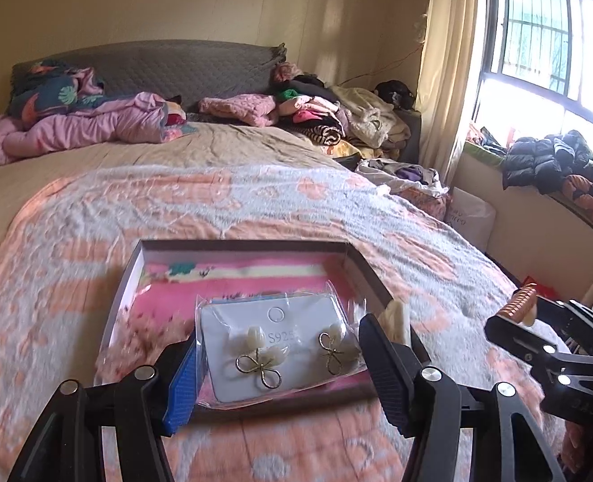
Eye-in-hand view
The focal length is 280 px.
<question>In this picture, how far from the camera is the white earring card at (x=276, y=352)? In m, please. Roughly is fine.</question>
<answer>0.1</answer>
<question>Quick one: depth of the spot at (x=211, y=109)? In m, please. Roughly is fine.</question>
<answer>1.5</answer>
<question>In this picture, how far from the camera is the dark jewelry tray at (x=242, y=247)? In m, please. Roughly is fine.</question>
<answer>0.4</answer>
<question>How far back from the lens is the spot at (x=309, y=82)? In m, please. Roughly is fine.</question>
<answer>1.7</answer>
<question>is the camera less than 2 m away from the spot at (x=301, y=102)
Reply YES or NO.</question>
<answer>YES</answer>
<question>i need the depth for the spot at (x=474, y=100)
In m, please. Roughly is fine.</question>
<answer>1.4</answer>
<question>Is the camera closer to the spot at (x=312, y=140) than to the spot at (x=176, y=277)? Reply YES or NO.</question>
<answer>NO</answer>
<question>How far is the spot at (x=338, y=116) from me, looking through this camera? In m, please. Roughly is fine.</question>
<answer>1.6</answer>
